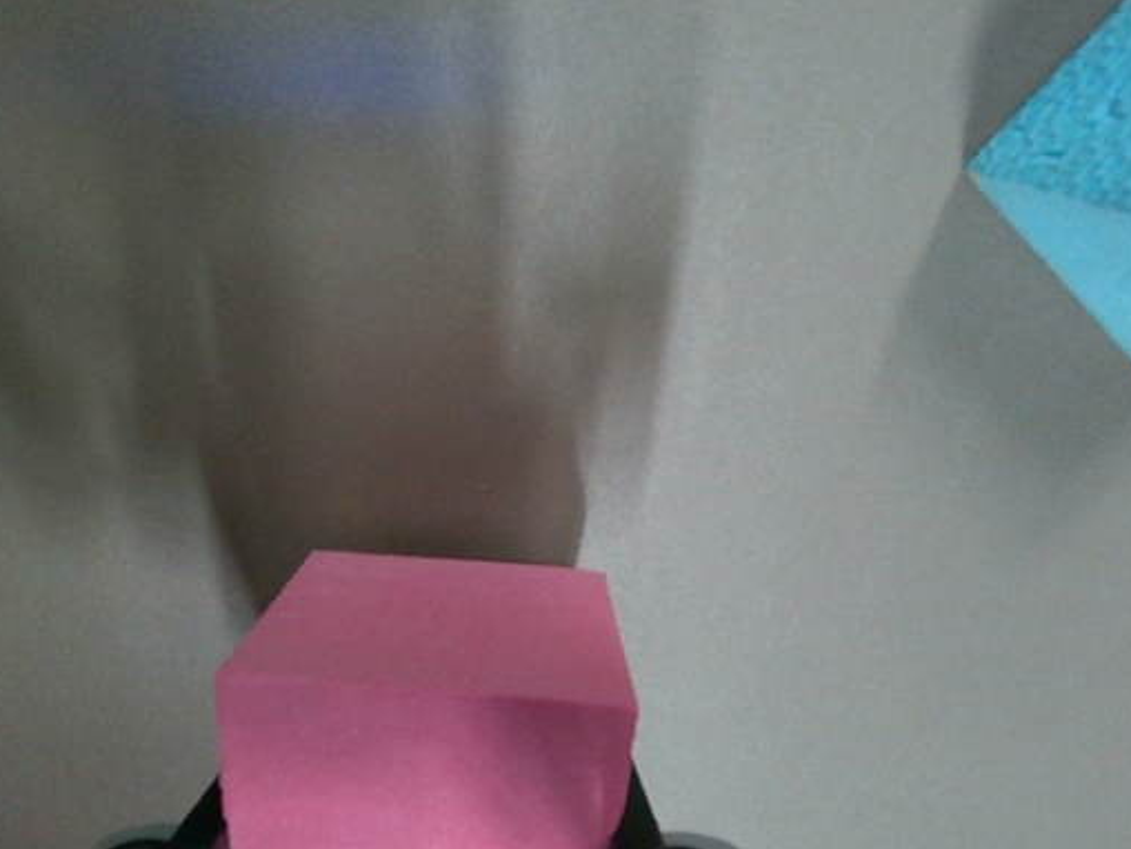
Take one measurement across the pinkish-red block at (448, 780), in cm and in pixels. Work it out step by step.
Physical span: about 5.7 cm
Edge pixels: (223, 780), (627, 780)
Span in the image = 627 - 223 = 404 px
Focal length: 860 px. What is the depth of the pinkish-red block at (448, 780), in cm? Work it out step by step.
Depth = focal length * physical span / span in the image = 860 * 5.7 / 404 = 12.1 cm
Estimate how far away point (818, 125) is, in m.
0.15
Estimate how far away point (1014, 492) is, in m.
0.19
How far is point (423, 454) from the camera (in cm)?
17.3
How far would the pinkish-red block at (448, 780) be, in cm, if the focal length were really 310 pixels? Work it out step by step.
Depth = focal length * physical span / span in the image = 310 * 5.7 / 404 = 4.4 cm
